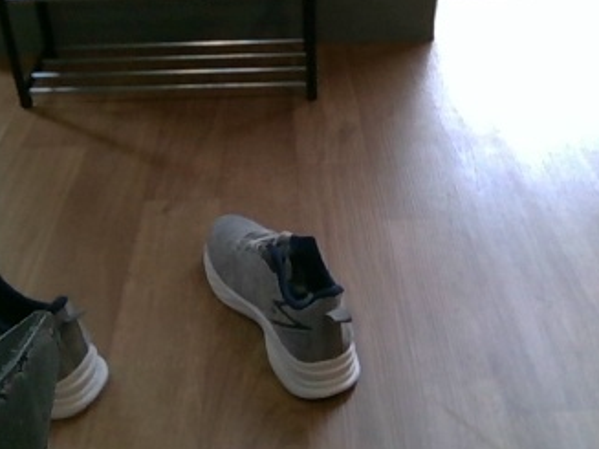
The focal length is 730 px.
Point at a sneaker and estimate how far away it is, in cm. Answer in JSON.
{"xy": [272, 275], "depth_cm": 70.1}
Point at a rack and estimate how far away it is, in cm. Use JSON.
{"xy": [275, 61], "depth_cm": 133.5}
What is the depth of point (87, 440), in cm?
67.6
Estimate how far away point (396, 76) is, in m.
1.31
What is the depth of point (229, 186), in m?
1.02
